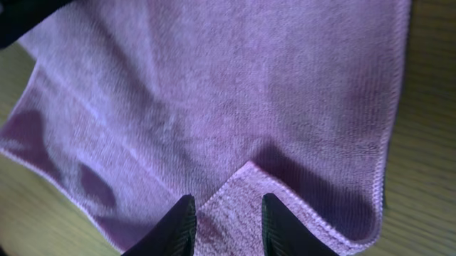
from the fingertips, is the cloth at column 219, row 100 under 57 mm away No.
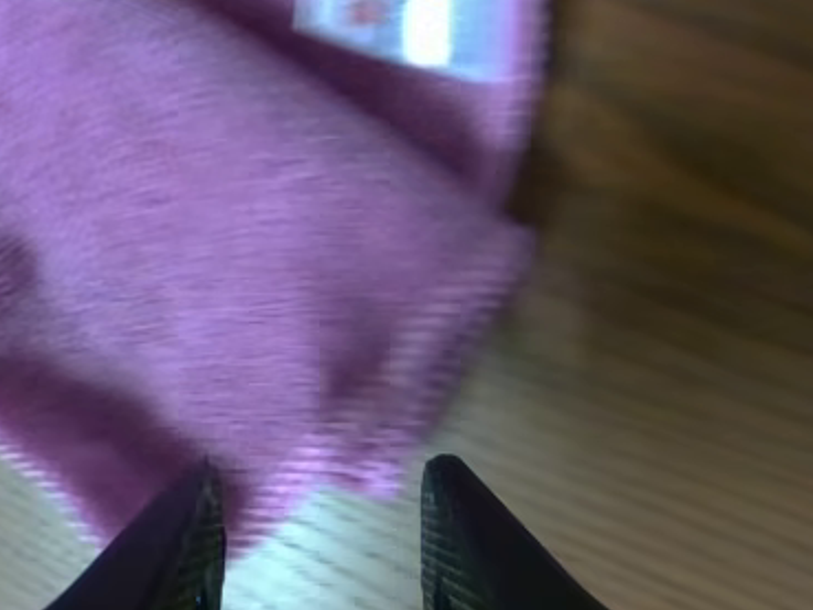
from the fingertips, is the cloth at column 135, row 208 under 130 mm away Yes.
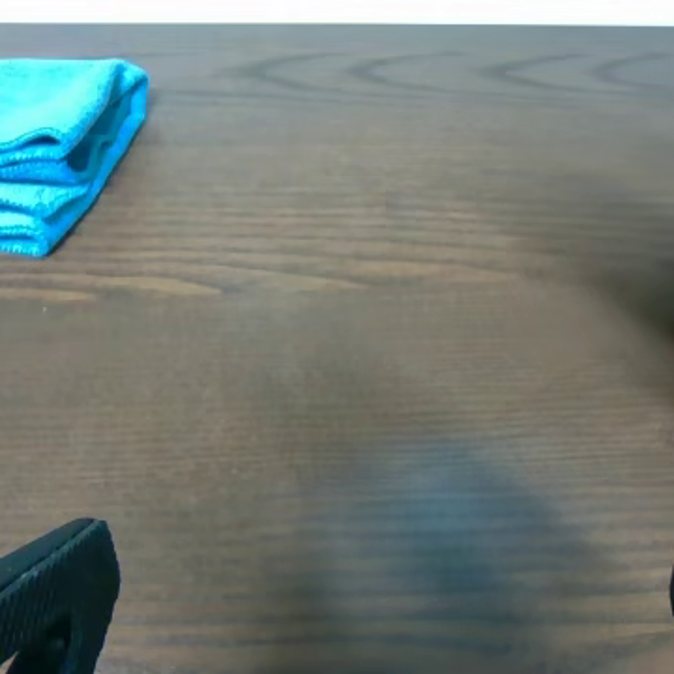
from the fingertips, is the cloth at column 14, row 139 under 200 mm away No.
